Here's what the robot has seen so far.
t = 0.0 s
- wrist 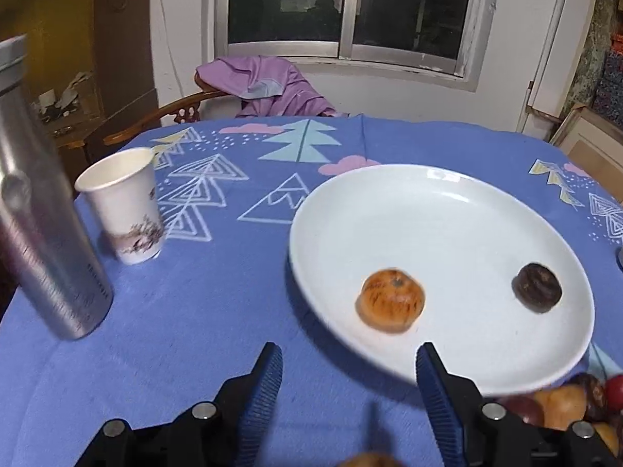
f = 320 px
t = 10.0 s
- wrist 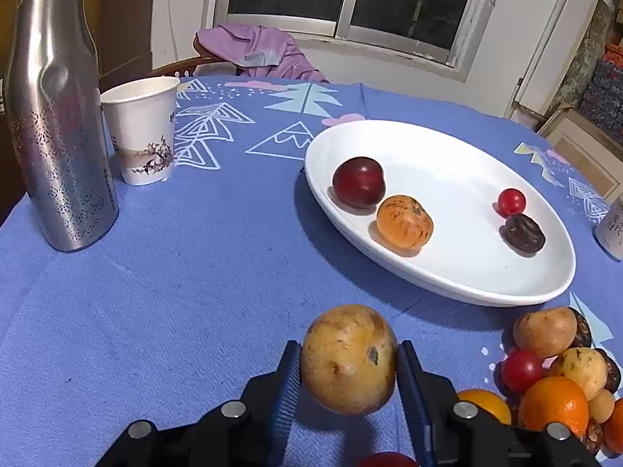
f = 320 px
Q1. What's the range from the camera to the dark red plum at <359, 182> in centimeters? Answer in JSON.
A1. {"result_cm": 22.3}

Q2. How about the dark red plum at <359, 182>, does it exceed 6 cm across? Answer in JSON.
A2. {"result": false}

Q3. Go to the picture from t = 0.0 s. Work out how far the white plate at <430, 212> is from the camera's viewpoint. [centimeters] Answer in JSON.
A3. {"result_cm": 30.9}

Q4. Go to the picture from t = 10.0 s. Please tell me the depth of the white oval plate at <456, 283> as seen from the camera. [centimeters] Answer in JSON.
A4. {"result_cm": 17.0}

